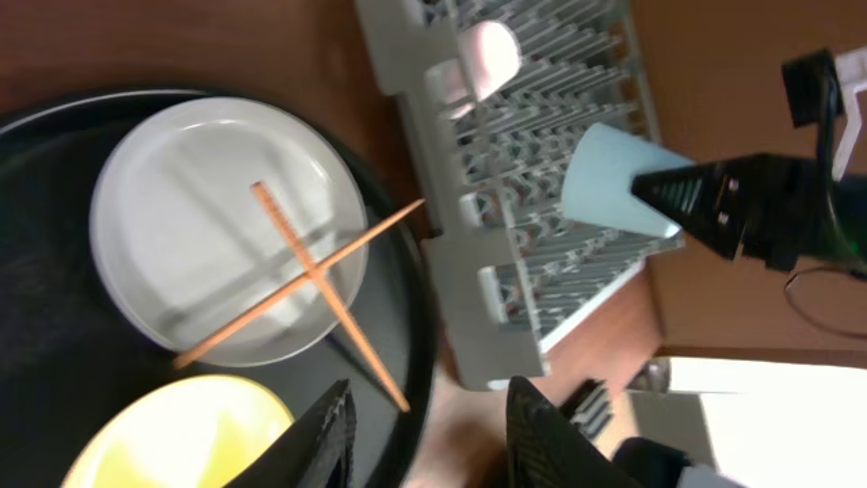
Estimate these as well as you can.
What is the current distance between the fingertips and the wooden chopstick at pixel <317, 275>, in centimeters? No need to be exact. Around 24 centimetres.
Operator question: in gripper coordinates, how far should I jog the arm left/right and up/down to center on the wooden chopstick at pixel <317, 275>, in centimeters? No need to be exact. 9 centimetres to the left; 9 centimetres down.
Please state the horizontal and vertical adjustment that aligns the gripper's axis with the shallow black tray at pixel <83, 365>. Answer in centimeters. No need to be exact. 20 centimetres to the left; 10 centimetres down.
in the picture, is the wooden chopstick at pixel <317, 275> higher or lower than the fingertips Higher.
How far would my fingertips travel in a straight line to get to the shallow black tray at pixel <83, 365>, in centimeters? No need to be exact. Around 25 centimetres.
